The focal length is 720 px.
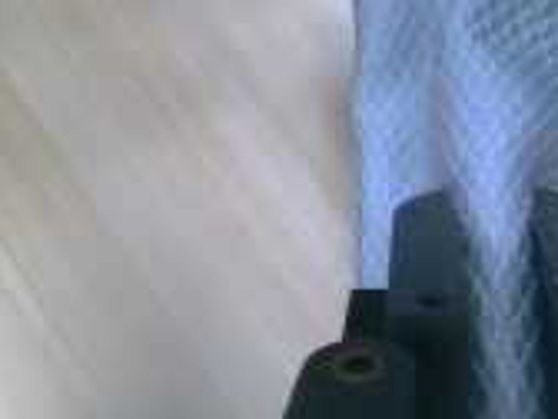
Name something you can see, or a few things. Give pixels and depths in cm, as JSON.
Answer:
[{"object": "cloth", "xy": [556, 11], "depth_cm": 9.3}]

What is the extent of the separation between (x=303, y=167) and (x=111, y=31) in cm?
6.5

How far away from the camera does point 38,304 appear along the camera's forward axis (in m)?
0.173

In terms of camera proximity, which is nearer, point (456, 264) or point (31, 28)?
point (456, 264)

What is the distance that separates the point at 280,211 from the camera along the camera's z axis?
0.528 feet

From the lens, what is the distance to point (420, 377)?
74 millimetres

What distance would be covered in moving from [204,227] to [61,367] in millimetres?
42

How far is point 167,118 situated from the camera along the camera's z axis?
178mm

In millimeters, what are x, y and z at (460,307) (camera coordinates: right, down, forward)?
(19, 10, 75)

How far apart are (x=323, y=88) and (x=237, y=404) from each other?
0.072 metres

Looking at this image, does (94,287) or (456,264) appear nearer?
(456,264)

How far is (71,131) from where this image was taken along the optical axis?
185mm

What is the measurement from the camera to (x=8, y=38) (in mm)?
201

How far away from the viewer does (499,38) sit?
95mm

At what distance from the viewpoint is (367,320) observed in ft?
0.268

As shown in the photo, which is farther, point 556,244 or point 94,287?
point 94,287

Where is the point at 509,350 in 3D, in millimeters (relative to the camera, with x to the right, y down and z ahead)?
(28, 17, 83)

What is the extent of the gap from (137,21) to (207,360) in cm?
8.8
